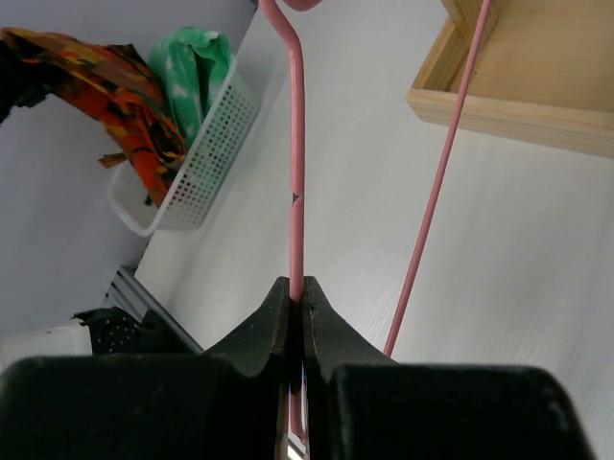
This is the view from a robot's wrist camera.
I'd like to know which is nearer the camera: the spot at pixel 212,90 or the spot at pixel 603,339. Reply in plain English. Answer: In the depth comparison of the spot at pixel 212,90 and the spot at pixel 603,339, the closer one is the spot at pixel 603,339.
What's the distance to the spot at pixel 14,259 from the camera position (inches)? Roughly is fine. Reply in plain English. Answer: Seen from the camera, the spot at pixel 14,259 lies at a depth of 29 inches.
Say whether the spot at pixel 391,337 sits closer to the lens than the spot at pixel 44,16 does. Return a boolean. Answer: True
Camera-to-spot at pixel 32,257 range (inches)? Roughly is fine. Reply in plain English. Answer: The z-distance from the camera to the spot at pixel 32,257 is 30 inches.
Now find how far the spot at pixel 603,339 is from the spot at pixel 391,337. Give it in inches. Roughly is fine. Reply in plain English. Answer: The vector from the spot at pixel 391,337 to the spot at pixel 603,339 has a length of 7 inches.
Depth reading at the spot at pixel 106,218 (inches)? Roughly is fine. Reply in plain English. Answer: The spot at pixel 106,218 is at a depth of 33 inches.
